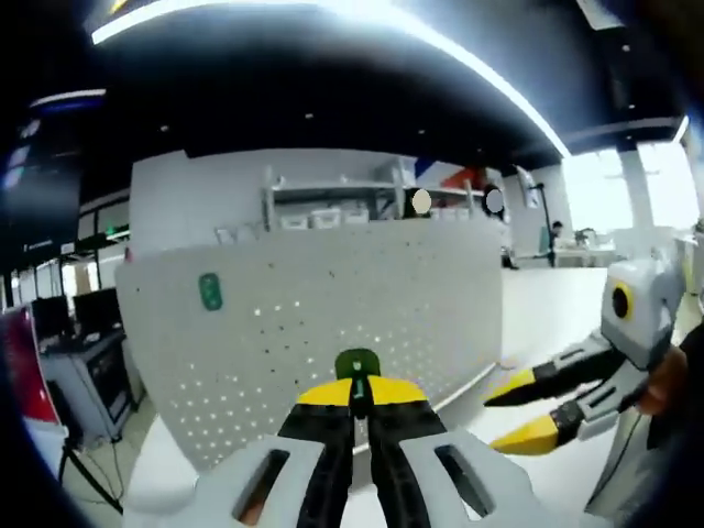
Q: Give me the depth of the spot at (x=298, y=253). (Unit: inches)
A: 11.0
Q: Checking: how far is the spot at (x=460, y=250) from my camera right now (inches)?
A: 16.2
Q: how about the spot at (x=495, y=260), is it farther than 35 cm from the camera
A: yes
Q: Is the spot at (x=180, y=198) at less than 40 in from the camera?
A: no
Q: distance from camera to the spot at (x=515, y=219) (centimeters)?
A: 422.5
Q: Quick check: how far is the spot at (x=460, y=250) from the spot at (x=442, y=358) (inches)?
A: 8.1
